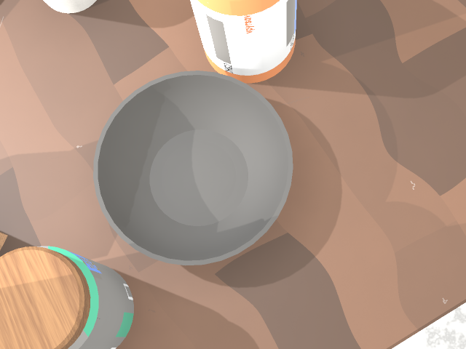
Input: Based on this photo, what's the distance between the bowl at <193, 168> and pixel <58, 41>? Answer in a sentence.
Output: The bowl at <193, 168> and pixel <58, 41> sit about 14.5 centimetres from each other.
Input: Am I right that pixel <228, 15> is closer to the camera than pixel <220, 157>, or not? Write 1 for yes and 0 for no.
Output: 1
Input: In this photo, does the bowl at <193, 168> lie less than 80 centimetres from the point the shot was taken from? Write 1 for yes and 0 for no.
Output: 1
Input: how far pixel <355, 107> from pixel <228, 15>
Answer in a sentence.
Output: The segment joining pixel <355, 107> and pixel <228, 15> has a length of 13.4 centimetres.
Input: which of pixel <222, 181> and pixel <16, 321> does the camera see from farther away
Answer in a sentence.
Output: Of pixel <222, 181> and pixel <16, 321>, the more distant from the viewpoint is pixel <222, 181>.
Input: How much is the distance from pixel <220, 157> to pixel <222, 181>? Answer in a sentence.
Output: Going straight from pixel <220, 157> to pixel <222, 181> covers 1.7 centimetres.
